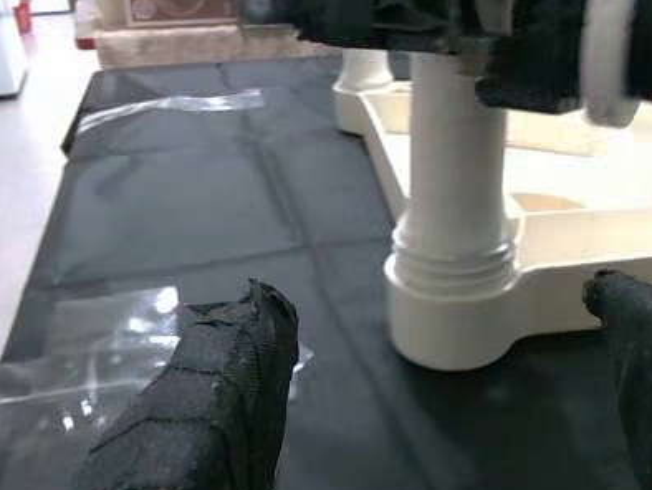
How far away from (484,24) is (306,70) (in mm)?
600

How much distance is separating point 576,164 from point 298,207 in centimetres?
19.3

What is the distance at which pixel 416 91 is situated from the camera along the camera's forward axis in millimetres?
237

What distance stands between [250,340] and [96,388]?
211 millimetres

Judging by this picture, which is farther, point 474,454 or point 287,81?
point 287,81

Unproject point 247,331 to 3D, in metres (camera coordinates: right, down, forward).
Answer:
(-0.010, 0.011, 0.087)

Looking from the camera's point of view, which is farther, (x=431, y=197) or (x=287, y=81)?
(x=287, y=81)

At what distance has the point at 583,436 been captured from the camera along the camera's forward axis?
0.748ft

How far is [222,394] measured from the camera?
74mm

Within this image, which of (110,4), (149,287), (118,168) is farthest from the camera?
(110,4)

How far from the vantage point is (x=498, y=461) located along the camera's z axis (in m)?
0.222

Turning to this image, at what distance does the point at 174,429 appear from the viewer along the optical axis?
70 millimetres

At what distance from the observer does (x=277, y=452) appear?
9.0cm

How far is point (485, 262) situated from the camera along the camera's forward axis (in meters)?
0.252

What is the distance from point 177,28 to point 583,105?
3.512ft

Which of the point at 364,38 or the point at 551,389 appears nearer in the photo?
the point at 364,38

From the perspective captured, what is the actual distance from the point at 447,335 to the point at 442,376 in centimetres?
1.8

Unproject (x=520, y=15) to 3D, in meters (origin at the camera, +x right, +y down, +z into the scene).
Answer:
(0.054, -0.064, 0.182)

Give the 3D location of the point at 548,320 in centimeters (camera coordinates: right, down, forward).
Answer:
(9.4, 3.2, 27.7)

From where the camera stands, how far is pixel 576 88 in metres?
0.180

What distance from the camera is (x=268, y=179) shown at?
18.53 inches

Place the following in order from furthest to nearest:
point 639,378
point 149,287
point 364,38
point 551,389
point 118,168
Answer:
point 118,168 → point 149,287 → point 551,389 → point 364,38 → point 639,378

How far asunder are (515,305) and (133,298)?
184 mm
